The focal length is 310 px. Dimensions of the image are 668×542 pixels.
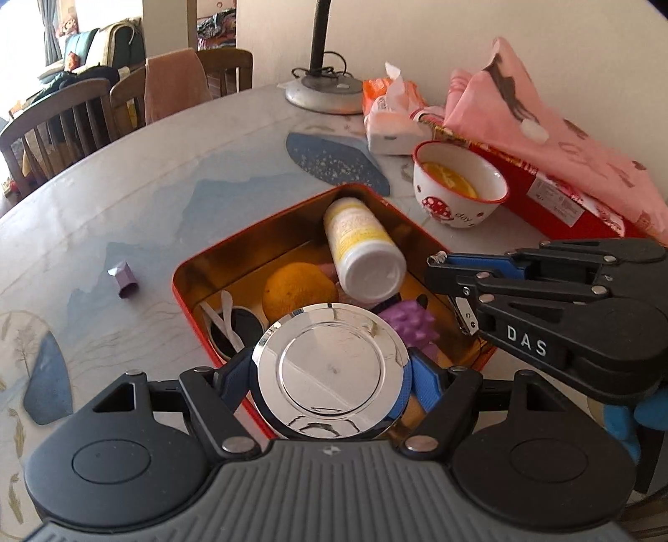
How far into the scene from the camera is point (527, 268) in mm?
146

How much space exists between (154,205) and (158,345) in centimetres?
17.7

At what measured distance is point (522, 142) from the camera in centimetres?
25.9

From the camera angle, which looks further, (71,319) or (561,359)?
(71,319)

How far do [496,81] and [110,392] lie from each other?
406 millimetres

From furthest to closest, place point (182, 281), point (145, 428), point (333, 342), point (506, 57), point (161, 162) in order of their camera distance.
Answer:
point (161, 162) > point (506, 57) > point (182, 281) > point (333, 342) > point (145, 428)

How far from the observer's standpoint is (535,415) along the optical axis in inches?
2.48

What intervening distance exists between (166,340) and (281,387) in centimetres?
15.5

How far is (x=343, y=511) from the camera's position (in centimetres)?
4.3

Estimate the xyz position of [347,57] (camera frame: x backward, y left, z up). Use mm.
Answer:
(-638, -42, 551)

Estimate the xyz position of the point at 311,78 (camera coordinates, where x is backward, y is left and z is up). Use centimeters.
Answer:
(-51.1, 3.7, 38.2)

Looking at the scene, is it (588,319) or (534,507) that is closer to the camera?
(534,507)

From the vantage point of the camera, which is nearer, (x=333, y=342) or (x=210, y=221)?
(x=333, y=342)

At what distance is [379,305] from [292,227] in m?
0.100

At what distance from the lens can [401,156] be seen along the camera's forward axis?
42.2 cm

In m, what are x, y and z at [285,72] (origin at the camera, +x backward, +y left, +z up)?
(-0.789, 0.136, 0.620)

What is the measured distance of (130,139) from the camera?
399 mm

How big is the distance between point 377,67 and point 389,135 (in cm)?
37.9

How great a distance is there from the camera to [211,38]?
7.458 ft

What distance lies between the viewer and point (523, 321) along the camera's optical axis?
102 mm

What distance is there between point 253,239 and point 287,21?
823 millimetres

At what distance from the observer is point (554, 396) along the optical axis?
0.071 m

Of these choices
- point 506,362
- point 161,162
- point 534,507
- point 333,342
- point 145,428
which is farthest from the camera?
point 161,162
